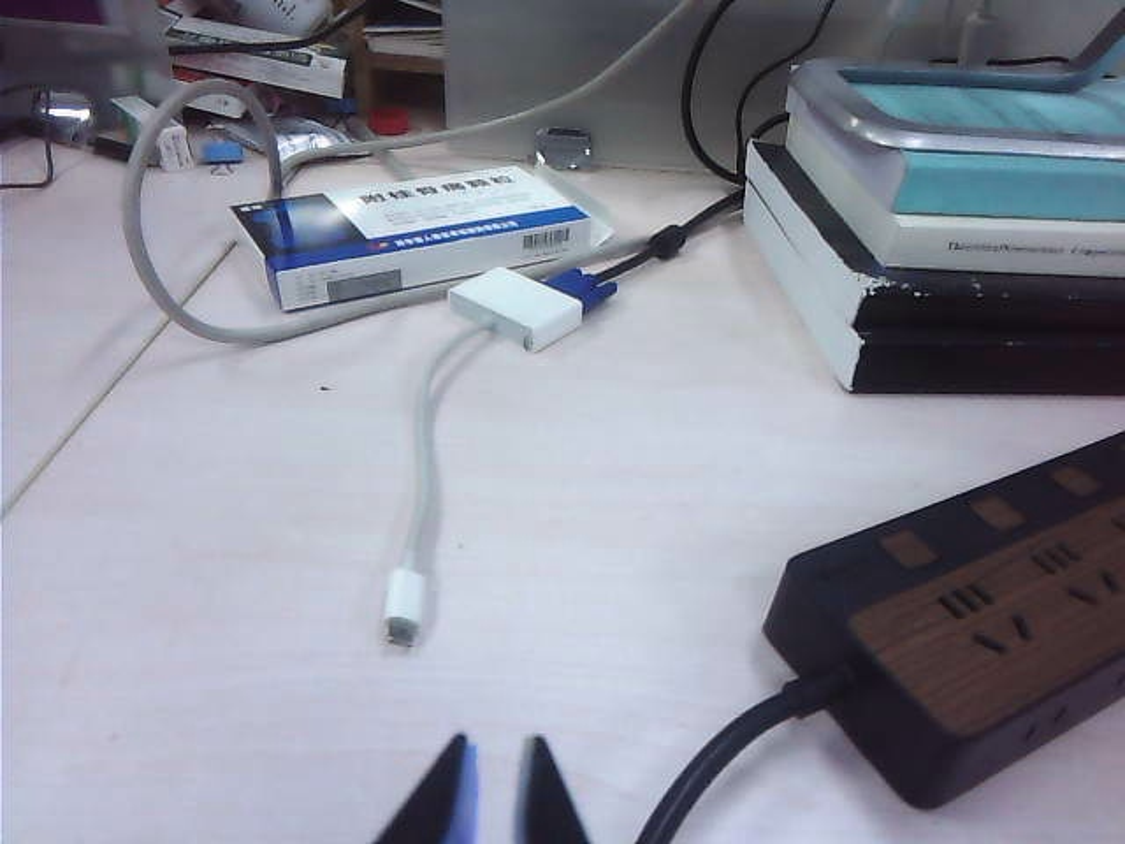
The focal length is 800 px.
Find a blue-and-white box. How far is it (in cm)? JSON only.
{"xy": [413, 224], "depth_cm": 45.9}
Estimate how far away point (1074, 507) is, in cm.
27.2
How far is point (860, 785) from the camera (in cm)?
22.4
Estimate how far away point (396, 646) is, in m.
0.25
